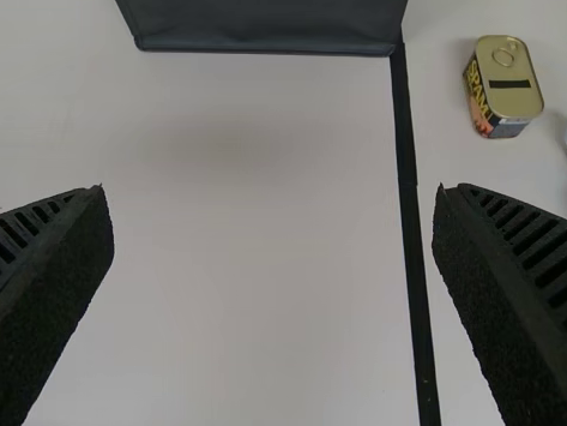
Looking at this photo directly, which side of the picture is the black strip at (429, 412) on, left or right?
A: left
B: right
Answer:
B
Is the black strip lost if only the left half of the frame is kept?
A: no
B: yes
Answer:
B
